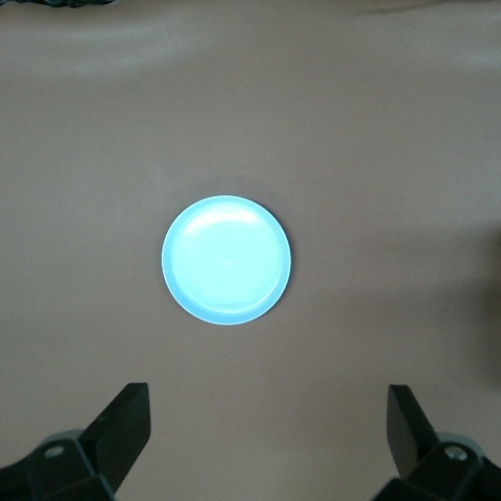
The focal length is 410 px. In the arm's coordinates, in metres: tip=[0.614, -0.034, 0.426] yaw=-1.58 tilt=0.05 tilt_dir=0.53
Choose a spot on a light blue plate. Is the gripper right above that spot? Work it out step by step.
Light blue plate: pixel (225, 249)
Going straight down, the gripper lands at: (294, 284)
Error right in the image ≈ -0.098 m
Error up in the image ≈ 0.052 m
Image right, in the arm's axes = (cos(yaw), sin(yaw)) = (cos(-1.58), sin(-1.58)) = (-0.009, -1.000)
Image up, in the arm's axes = (-sin(yaw), cos(yaw)) = (1.000, -0.009)
Move = error right · image right + error up · image up = -0.098 · (-0.009, -1.000) + 0.052 · (1.000, -0.009) = (0.053, 0.098) m
Target = tip + move = (0.614, -0.034) + (0.053, 0.098) = (0.667, 0.064) m
Length of the move = √(0.053² + 0.098²) = 0.111 m
Lined up (within 0.02 m)? 0.111 ≥ 0.02, so no
